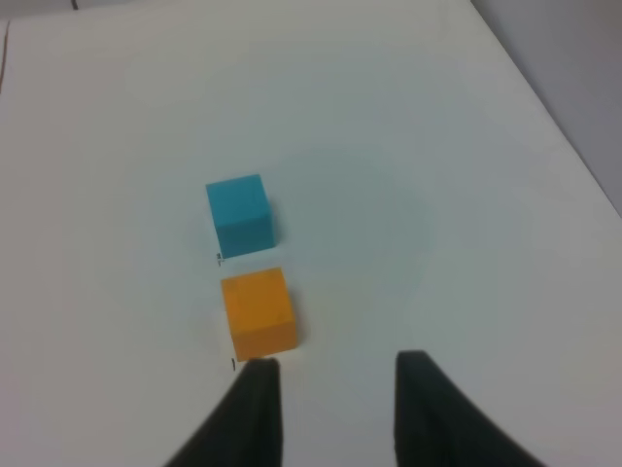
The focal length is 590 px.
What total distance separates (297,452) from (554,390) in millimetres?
169

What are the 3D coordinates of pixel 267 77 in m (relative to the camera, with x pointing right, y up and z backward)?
(-0.045, 0.155, -0.587)

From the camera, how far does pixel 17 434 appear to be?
364mm

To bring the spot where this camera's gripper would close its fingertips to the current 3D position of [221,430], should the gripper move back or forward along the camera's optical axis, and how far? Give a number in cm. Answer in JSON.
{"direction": "back", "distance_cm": 3.2}

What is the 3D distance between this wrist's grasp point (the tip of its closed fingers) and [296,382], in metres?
0.275

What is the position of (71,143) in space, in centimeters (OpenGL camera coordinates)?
(-21.2, 8.0, -52.5)

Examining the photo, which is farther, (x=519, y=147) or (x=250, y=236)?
(x=519, y=147)

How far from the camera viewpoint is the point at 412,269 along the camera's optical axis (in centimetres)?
44.4

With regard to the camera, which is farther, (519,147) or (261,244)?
(519,147)

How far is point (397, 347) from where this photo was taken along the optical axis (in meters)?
0.403

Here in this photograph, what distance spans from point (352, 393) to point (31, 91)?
1.382 ft

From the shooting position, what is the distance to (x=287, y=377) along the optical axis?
38.9cm

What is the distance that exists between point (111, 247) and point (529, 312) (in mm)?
311

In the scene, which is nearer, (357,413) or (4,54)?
(357,413)

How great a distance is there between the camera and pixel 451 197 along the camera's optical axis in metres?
0.488

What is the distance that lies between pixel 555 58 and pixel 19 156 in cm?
48.0

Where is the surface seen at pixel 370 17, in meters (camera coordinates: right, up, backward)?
(0.063, 0.239, -0.655)

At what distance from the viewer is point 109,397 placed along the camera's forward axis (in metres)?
0.380

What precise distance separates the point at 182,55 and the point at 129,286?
0.923ft

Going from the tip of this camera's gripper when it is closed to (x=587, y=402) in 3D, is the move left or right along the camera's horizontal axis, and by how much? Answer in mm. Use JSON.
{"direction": "right", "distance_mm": 171}

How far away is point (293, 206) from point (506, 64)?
0.285 meters

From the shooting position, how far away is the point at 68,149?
1.708 ft

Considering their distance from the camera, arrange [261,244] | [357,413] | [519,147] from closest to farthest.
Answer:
[357,413] < [261,244] < [519,147]

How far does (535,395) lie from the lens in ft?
1.252

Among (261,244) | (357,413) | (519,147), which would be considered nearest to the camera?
(357,413)

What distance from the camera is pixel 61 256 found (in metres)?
0.448

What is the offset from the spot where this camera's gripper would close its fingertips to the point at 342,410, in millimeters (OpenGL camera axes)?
(16, -81, -255)
